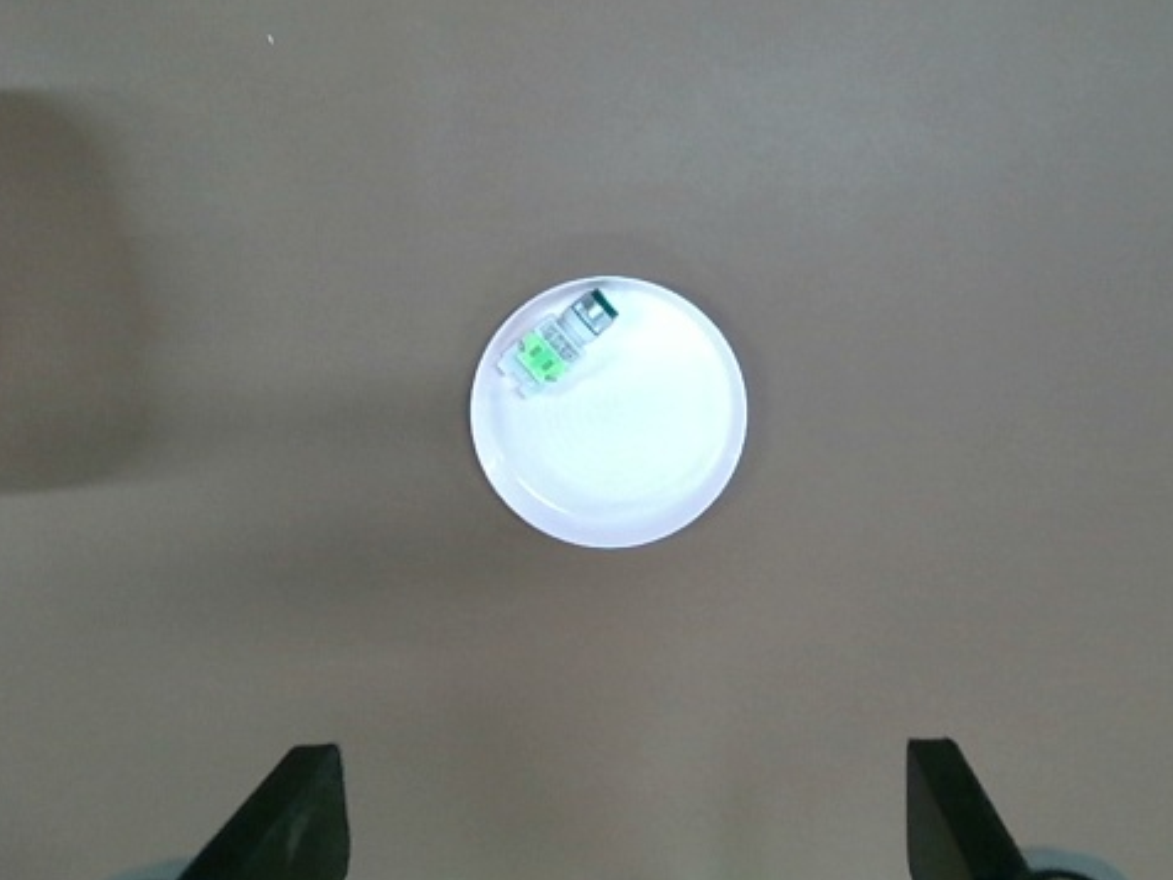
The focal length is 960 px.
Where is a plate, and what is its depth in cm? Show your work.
Position in the image: (624, 447)
Endpoints: (471, 411), (745, 411)
Span in the image = 745 - 471 = 274 px
Real span ~ 18.4 cm
Depth = focal length * real span / span in the image = 960 * 18.4 / 274 = 64.5 cm
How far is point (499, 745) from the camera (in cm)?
69.5
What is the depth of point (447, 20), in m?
0.605
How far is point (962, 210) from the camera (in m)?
0.645
